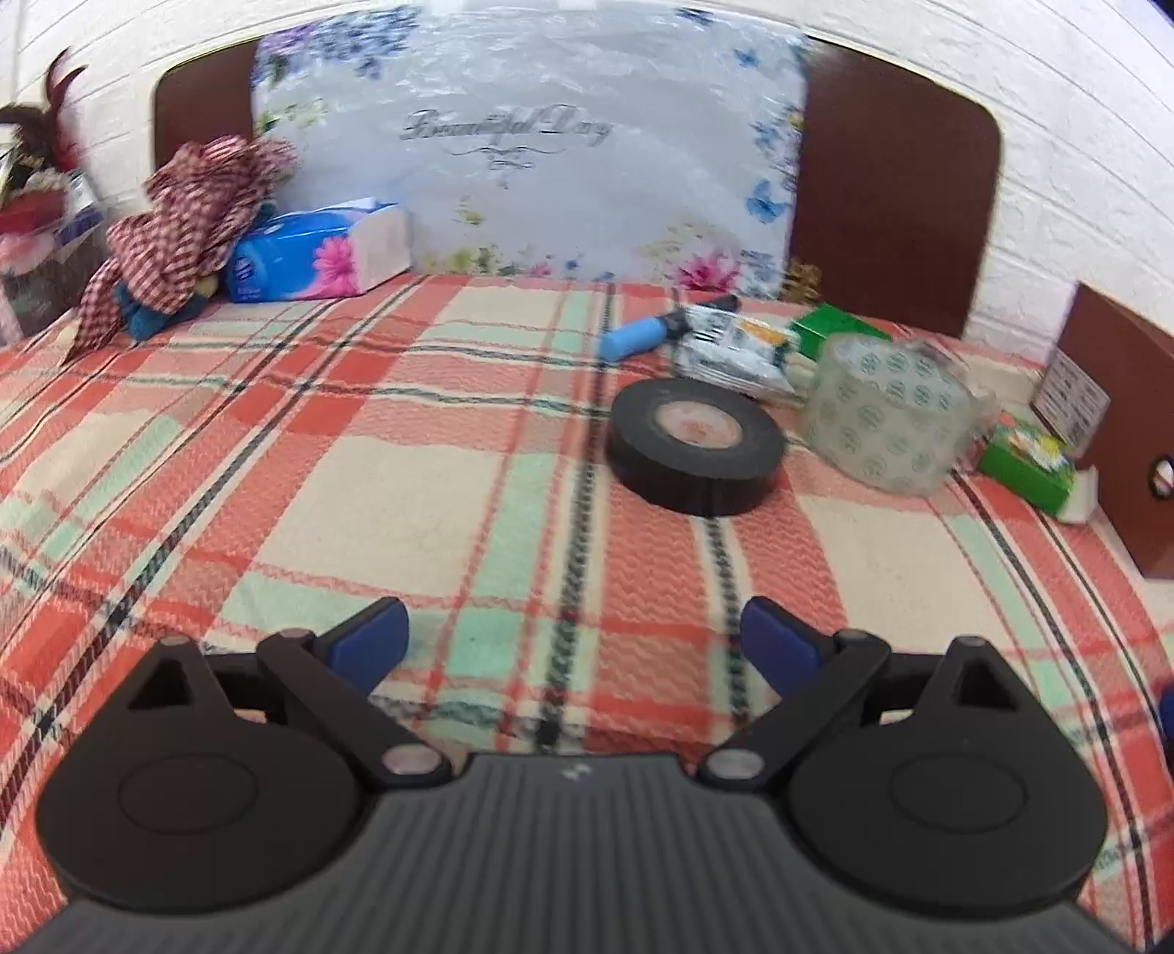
Locate the black tape roll in 3D relative to the camera. Output x, y, z in cm, where the axes are x forward, y left, z up.
=> (20.5, -4.6, 1.1)
